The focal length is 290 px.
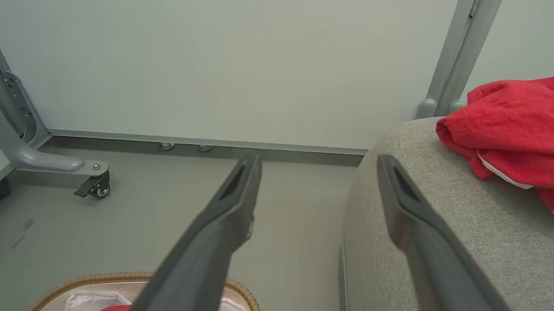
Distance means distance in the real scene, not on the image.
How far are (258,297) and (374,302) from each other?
306mm

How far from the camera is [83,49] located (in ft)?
2.08

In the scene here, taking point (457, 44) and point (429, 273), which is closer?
point (429, 273)

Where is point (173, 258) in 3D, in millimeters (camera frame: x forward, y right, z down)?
(71, -24, 24)

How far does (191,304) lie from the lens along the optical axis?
0.06 meters

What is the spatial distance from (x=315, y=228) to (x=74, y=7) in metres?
0.66

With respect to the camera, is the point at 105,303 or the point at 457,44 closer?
the point at 105,303

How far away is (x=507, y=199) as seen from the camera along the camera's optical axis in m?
0.24

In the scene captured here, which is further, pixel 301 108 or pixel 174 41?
pixel 301 108

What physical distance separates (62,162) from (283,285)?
0.56m

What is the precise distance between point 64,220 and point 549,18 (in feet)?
3.54

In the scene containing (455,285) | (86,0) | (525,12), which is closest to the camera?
(455,285)

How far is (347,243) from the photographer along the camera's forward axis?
17.15 inches

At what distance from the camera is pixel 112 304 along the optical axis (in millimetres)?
420

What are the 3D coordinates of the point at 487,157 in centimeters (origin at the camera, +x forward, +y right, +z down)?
(24.5, 19.2, 0.3)

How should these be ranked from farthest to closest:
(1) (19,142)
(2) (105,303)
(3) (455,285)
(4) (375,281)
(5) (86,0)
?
1. (1) (19,142)
2. (5) (86,0)
3. (2) (105,303)
4. (4) (375,281)
5. (3) (455,285)

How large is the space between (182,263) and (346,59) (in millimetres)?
584

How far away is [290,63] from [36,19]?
52.3cm

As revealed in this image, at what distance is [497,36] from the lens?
0.51 metres

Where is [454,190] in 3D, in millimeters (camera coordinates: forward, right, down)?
(266, 172, 34)

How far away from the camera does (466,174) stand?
0.900 ft

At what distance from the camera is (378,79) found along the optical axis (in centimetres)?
60.1

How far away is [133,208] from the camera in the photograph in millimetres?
695
